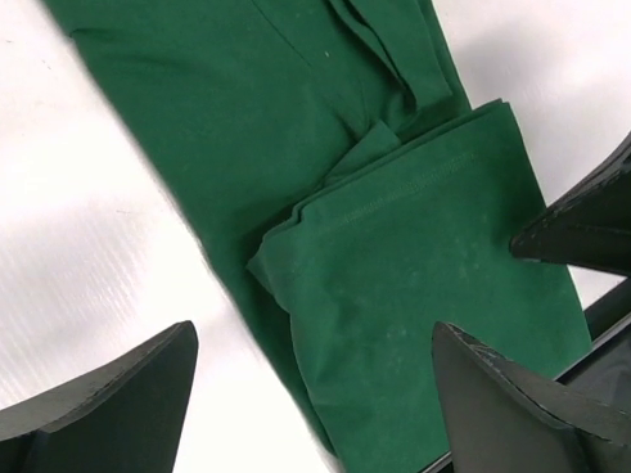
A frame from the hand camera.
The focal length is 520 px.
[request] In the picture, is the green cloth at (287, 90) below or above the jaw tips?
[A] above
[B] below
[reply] [A] above
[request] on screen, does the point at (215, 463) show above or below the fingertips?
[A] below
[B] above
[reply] [A] below
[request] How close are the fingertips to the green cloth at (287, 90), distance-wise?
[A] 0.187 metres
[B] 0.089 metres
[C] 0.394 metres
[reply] [A] 0.187 metres
